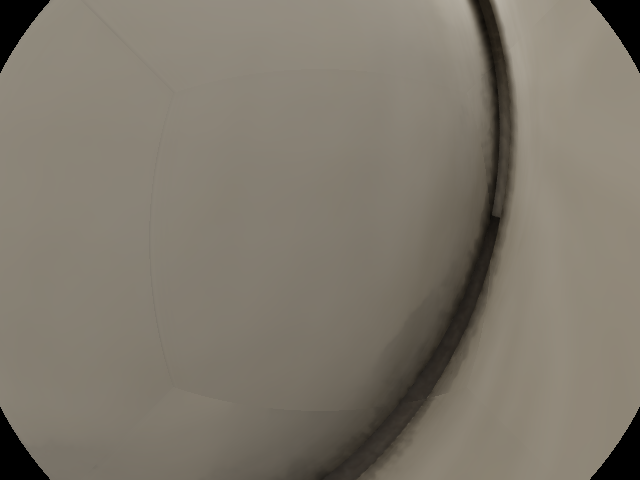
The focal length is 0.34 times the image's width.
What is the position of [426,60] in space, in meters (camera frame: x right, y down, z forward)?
(0.095, -0.161, 0.131)

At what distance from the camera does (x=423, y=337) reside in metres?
0.42

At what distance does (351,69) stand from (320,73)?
2.2 cm

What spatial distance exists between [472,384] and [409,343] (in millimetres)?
237

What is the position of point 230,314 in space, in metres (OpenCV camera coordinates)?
(-0.035, 0.030, 0.078)

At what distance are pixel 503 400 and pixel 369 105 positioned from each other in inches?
5.73

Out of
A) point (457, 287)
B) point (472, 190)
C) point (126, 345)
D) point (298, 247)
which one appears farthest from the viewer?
point (457, 287)

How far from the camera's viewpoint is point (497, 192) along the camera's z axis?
1583 mm

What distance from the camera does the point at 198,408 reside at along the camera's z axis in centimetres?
7.4

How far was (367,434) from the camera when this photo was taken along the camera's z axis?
21.62 inches

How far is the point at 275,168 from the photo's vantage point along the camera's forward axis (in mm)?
75

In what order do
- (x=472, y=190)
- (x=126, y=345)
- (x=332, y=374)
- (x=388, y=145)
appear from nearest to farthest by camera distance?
(x=126, y=345)
(x=388, y=145)
(x=332, y=374)
(x=472, y=190)

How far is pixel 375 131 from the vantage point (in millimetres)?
107

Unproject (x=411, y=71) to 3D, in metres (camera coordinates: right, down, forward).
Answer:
(0.068, -0.126, 0.118)

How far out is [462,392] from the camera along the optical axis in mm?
120

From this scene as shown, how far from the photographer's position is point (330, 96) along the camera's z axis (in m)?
0.08

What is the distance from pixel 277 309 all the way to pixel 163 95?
0.09 meters

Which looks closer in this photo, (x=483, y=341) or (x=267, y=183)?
(x=267, y=183)

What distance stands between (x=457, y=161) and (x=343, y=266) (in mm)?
248

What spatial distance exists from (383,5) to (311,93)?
0.11 metres

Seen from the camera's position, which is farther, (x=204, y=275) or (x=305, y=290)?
(x=305, y=290)

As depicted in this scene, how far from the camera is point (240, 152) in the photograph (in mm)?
64

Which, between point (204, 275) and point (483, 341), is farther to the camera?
point (483, 341)
